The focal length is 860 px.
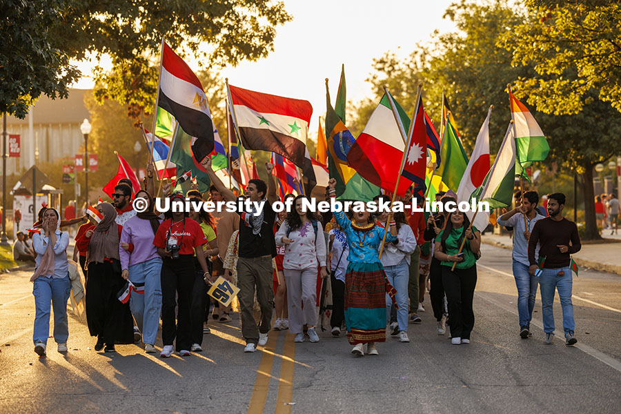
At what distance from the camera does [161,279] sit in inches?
385

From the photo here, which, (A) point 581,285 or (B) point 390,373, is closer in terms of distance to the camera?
(B) point 390,373

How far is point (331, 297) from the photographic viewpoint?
472 inches

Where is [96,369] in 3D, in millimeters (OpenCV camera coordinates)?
(-2185, 1662, 8789)

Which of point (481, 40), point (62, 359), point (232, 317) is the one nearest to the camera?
point (62, 359)

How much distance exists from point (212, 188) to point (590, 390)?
7013mm

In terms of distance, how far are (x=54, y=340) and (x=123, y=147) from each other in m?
50.5

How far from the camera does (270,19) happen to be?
22469 mm

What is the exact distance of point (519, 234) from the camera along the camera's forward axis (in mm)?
11102

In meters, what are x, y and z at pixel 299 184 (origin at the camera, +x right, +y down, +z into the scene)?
(-0.20, -0.40, 15.21)

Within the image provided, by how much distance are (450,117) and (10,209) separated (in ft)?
221

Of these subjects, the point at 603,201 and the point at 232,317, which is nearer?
the point at 232,317

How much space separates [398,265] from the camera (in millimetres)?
10945

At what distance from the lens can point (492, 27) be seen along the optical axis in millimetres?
42219

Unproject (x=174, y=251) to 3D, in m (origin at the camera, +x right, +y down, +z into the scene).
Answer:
(-1.52, 0.50, 9.65)

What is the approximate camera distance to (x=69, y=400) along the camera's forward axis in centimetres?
728

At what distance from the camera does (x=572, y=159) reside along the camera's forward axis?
3425 cm

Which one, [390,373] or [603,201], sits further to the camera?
[603,201]

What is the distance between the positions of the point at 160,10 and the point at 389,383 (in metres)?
13.1

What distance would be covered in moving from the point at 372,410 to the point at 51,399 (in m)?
2.77

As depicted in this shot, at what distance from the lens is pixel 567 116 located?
32156mm

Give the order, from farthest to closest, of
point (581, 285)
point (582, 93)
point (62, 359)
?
point (582, 93) > point (581, 285) > point (62, 359)

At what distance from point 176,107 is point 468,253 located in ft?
14.8
